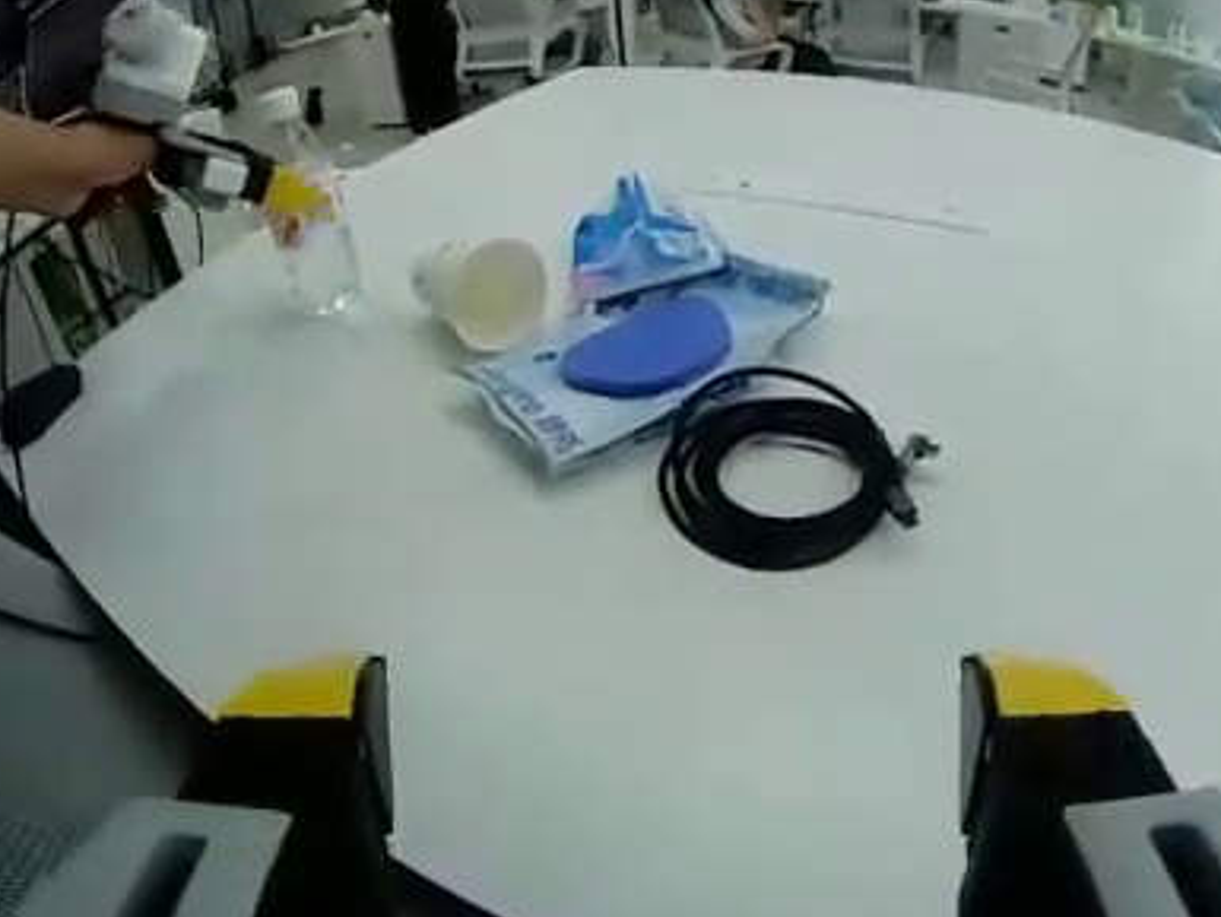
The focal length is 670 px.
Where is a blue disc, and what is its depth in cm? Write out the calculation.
Position in the image: (670, 341)
Edge pixels: (569, 383), (724, 317)
Size in pixels = √((724 - 569)² + (383 - 317)²) = 168 px
Real size ≈ 10.2 cm
Distance from the camera = focal length × real size / size in pixels = 670 × 10.2 / 168 = 40.7 cm
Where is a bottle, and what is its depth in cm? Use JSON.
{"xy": [318, 249], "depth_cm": 43.7}
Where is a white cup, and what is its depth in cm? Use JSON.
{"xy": [486, 287], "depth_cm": 39.5}
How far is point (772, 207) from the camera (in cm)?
58.4
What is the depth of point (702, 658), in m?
0.239
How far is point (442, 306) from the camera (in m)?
0.396
